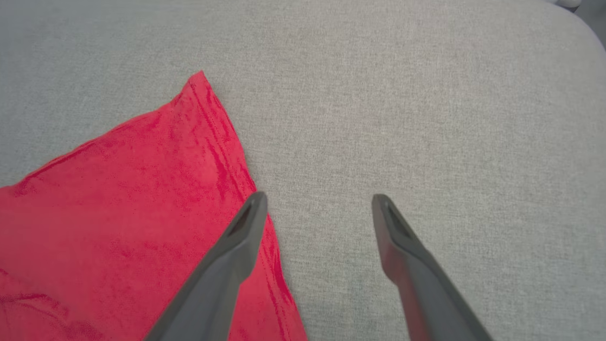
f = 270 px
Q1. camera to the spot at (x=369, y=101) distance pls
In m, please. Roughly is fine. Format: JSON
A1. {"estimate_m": 0.25}

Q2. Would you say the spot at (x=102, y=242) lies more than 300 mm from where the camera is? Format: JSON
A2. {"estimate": false}

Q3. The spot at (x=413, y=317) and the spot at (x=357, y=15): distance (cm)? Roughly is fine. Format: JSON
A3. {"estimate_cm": 32}

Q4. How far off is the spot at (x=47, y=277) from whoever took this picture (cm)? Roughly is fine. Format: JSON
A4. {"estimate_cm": 21}

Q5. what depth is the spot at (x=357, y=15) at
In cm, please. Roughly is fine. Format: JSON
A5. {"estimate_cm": 30}

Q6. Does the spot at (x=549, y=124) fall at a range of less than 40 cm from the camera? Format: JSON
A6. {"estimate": true}

